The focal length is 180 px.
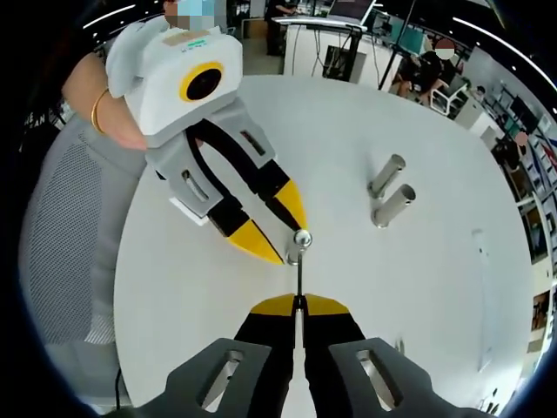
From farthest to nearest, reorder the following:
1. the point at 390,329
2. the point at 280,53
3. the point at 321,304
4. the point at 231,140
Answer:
the point at 280,53 > the point at 390,329 > the point at 231,140 > the point at 321,304

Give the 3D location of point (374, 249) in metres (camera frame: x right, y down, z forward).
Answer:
(0.096, 0.043, 0.192)

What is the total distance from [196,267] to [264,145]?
13.8cm

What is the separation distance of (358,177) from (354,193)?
3.0 centimetres

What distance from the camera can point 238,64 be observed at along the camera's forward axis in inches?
3.00

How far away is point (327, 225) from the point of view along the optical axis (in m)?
0.201

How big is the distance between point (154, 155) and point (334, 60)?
271.3 cm

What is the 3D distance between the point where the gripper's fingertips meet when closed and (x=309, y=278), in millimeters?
51

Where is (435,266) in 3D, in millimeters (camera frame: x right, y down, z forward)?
(198, 75, 184)

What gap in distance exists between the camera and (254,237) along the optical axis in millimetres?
125

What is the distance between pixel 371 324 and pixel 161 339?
226mm

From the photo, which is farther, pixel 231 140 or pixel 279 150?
pixel 279 150

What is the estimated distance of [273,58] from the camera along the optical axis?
226.2 cm

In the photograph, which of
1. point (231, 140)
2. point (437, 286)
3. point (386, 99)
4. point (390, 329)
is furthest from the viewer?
point (386, 99)

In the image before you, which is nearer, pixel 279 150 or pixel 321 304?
pixel 321 304

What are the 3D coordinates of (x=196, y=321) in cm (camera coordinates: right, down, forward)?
(-9.4, 11.0, 14.2)

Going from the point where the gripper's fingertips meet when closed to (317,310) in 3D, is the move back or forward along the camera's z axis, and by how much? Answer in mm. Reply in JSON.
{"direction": "back", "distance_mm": 42}

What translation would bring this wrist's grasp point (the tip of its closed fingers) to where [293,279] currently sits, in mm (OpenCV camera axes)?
(-1, 4, 47)

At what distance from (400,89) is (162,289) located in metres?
2.387

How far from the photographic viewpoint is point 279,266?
0.582 feet

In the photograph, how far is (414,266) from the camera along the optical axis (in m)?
0.184

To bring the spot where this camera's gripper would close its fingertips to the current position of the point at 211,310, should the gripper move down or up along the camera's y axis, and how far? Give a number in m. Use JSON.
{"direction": "down", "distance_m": 0.035}

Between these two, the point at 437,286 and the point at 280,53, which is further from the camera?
the point at 280,53

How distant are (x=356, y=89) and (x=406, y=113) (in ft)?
0.485

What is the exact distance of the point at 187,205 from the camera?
10.8 centimetres

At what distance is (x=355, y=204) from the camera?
21.7 cm

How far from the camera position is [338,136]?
27.4cm
